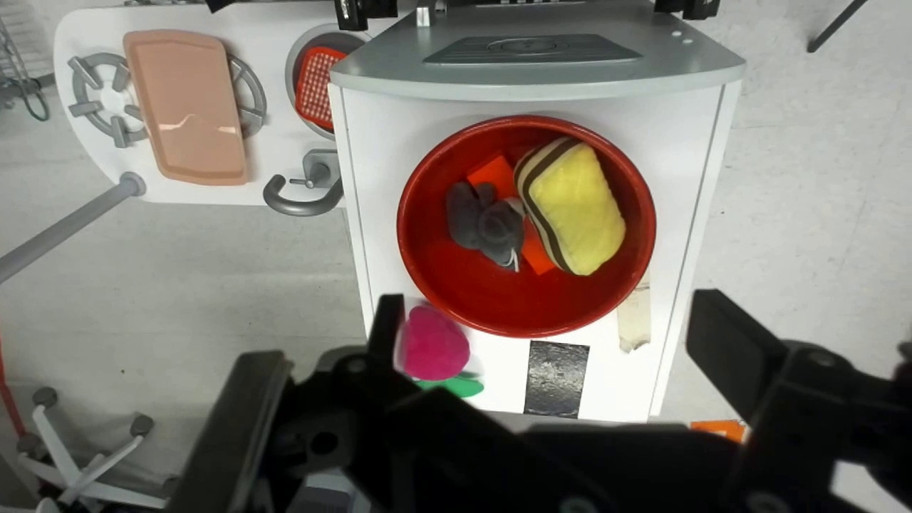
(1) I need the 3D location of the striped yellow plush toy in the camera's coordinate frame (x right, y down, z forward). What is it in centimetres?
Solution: [6.0, -4.1, 29.5]
